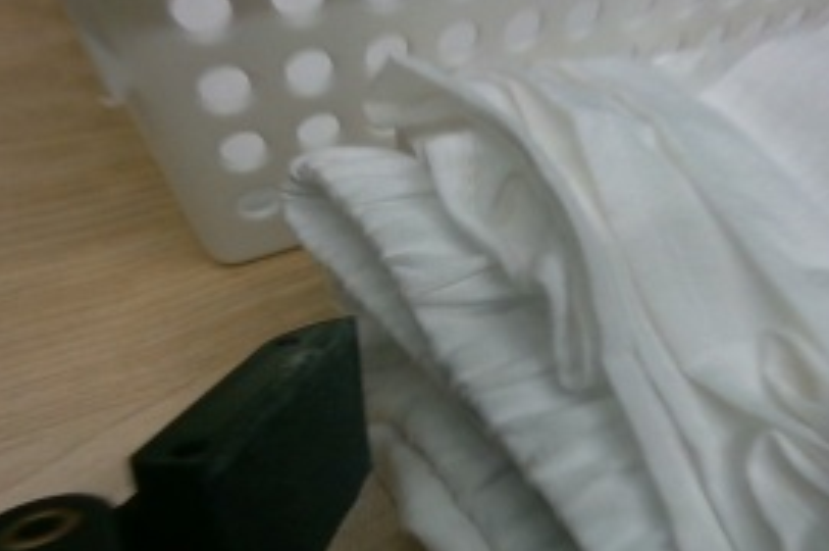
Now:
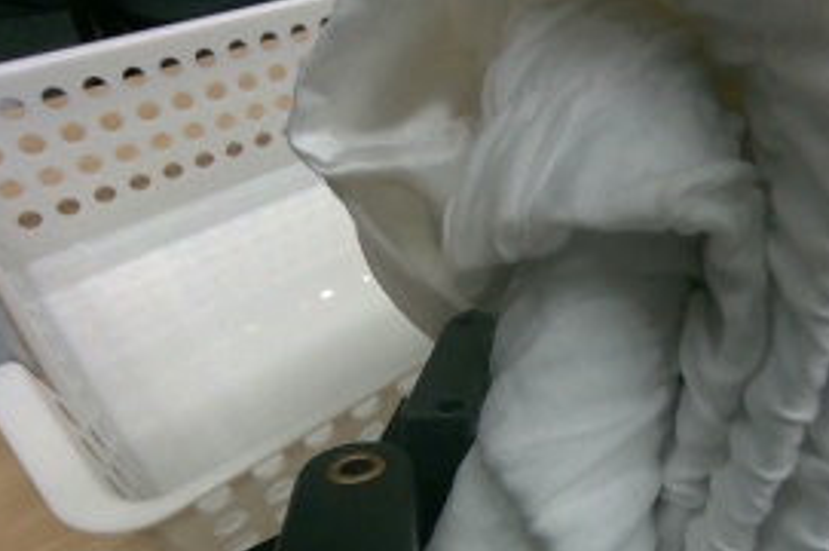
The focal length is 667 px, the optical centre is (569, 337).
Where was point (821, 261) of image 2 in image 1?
moved
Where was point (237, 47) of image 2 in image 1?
out of view
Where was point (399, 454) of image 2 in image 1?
on the gripper
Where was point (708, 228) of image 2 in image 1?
moved
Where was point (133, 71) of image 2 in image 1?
out of view
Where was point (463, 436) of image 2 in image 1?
on the gripper
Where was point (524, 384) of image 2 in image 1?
moved
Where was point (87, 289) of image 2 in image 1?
out of view
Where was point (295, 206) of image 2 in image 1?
out of view
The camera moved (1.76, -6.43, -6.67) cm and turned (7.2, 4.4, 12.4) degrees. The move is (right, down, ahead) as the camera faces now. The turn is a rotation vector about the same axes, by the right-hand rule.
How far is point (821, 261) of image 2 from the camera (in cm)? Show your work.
Match in image 1: it moved, so can't triangulate
Depth by eye ≈ 5.9 cm
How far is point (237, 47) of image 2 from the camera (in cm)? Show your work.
Match in image 1: out of view, so can't triangulate
Depth by eye ≈ 30.0 cm
